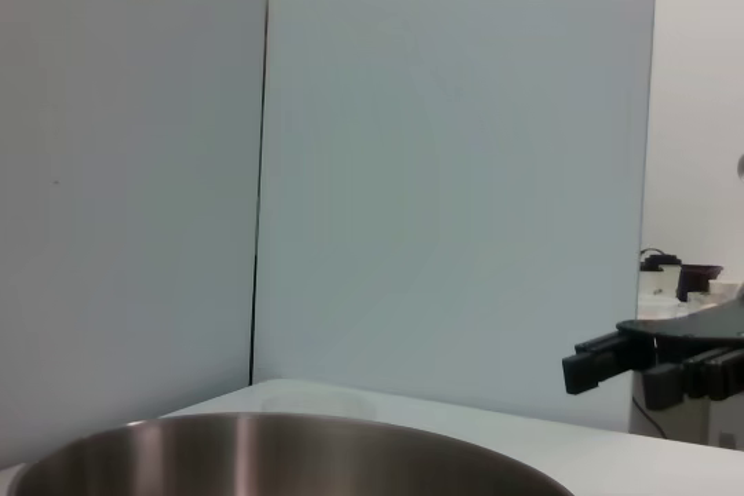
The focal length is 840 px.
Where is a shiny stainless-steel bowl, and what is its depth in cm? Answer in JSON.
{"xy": [225, 481], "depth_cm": 41.2}
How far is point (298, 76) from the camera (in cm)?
90.4
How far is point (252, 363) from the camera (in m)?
0.941
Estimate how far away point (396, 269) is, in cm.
86.0
